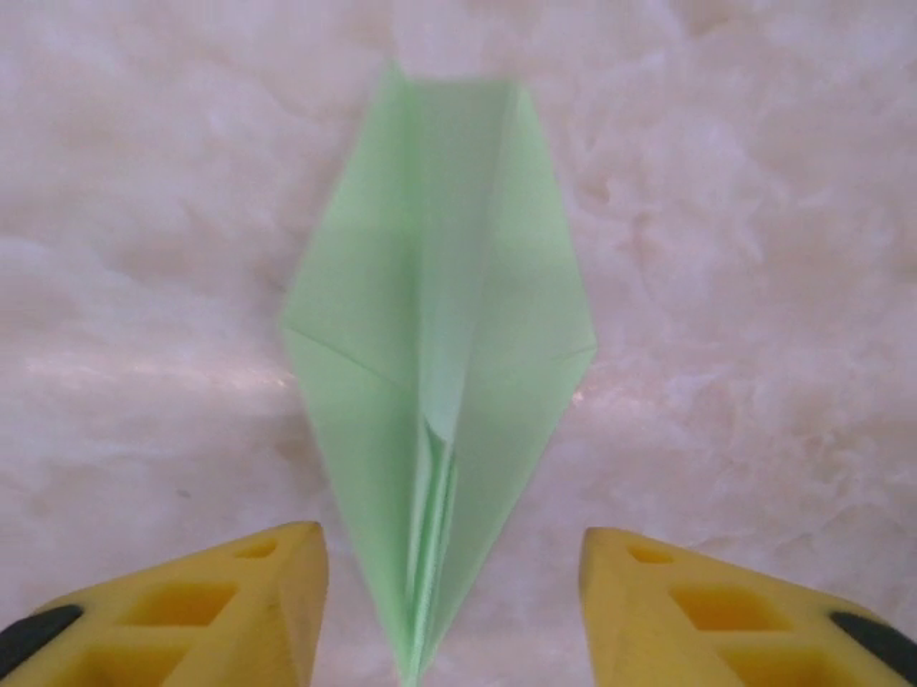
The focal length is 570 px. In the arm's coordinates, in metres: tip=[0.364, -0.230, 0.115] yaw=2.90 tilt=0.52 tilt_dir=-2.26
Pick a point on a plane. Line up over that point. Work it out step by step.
Plane: pixel (439, 359)
Going straight down, the gripper lands at: (381, 451)
Offset right in the image ≈ 0.020 m
Offset up in the image ≈ 0.032 m
Image right, in the arm's axes = (cos(yaw), sin(yaw)) = (cos(2.90), sin(2.90)) = (-0.971, 0.239)
Image up, in the arm's axes = (-sin(yaw), cos(yaw)) = (-0.239, -0.971)
Move = offset right * image right + offset up * image up = 0.020 * (-0.971, 0.239) + 0.032 * (-0.239, -0.971) = (-0.027, -0.026) m
Target = tip + move = (0.364, -0.230) + (-0.027, -0.026) = (0.337, -0.256) m
Length of the move = sqrt((-0.027)^2 + (-0.026)^2) = 0.037 m
Lined up already (within 0.02 m)? 0.037 >= 0.02, so no
